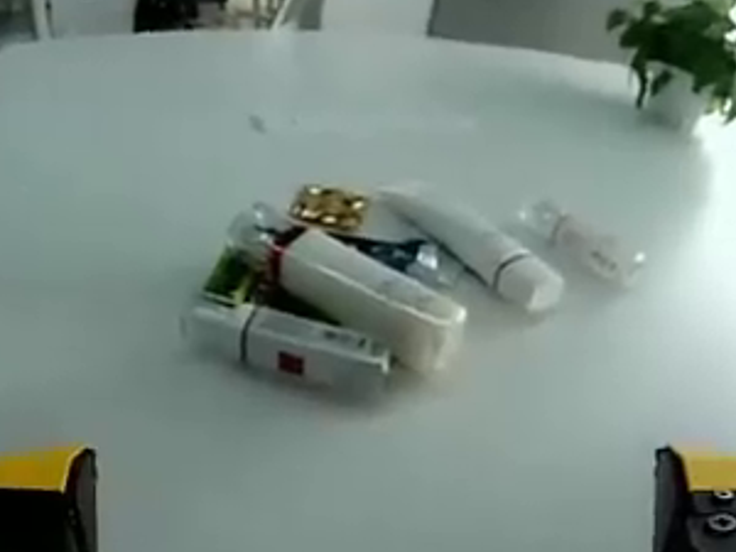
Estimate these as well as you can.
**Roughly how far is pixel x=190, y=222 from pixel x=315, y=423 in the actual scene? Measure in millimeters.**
219mm.

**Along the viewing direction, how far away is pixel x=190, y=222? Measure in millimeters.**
412mm.

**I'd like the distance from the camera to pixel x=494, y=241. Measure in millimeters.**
400mm.

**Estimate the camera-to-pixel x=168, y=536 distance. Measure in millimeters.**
206mm.

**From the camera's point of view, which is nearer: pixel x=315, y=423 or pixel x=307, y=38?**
Pixel x=315, y=423.

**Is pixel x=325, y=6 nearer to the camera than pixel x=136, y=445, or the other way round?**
Pixel x=136, y=445.

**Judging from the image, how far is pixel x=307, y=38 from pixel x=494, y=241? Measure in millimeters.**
850mm.

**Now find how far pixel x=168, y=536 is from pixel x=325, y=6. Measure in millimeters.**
2894mm.

